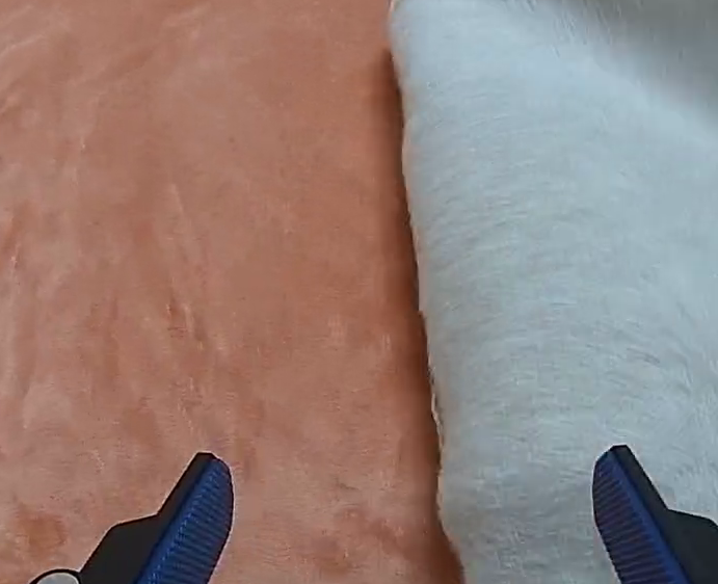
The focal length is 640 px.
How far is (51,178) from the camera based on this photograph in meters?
0.25

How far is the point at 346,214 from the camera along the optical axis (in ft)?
0.82

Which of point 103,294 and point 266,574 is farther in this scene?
point 103,294

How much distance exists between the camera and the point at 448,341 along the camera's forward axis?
196 millimetres

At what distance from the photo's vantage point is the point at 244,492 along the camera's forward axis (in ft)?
0.67

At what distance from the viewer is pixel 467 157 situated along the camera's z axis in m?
0.21

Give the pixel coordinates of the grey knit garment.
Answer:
(682,258)

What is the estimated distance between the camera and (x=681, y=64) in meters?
0.23

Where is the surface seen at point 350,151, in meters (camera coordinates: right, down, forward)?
(-0.004, -0.059, 0.266)

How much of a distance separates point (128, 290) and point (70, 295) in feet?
0.08

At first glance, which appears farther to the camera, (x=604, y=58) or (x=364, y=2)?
(x=364, y=2)

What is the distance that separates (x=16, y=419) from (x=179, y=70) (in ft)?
0.56

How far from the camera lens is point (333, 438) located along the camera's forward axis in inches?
8.40

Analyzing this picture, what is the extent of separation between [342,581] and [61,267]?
157 mm

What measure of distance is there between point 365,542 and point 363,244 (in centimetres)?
11.1

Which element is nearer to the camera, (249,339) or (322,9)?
(249,339)

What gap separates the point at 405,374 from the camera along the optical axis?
22.4 cm

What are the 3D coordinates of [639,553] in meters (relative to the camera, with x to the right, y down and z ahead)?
(0.044, 0.042, 0.089)

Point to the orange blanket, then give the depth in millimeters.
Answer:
(48, 154), 259 millimeters
